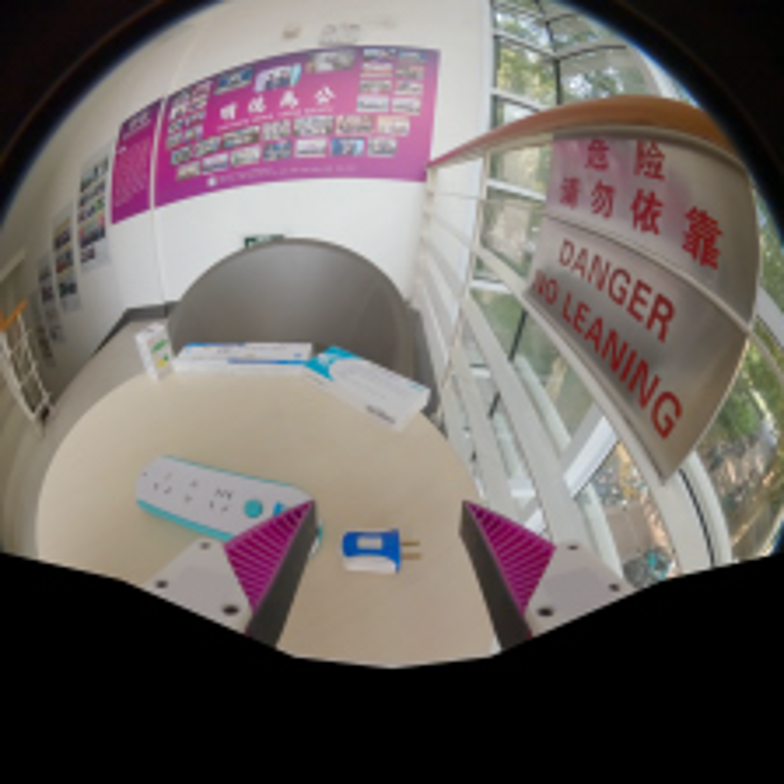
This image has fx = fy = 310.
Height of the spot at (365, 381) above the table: 0.025 metres
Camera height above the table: 0.246 metres
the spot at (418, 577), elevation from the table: 0.000 metres
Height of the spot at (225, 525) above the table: 0.027 metres
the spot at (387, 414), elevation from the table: 0.016 metres
